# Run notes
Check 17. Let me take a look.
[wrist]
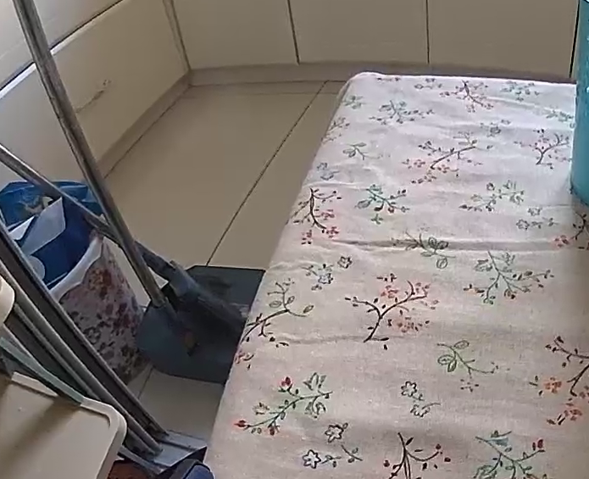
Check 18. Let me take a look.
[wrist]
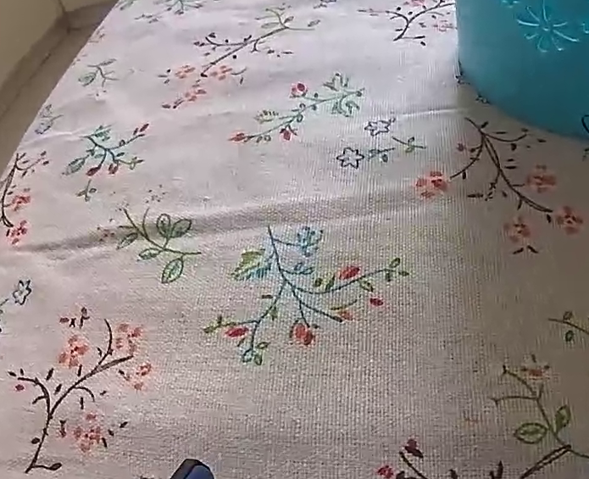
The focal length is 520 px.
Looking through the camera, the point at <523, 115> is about 6.9 inches away.
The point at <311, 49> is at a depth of 8.9 inches.
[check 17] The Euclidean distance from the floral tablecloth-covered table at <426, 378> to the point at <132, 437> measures 22.5 inches.
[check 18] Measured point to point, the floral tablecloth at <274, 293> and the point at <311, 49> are 4.9 inches apart.
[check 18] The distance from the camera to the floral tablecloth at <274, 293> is 6.0 inches.
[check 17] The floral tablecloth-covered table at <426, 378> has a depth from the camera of 10.6 inches.
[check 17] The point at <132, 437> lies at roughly 27.6 inches from the camera.
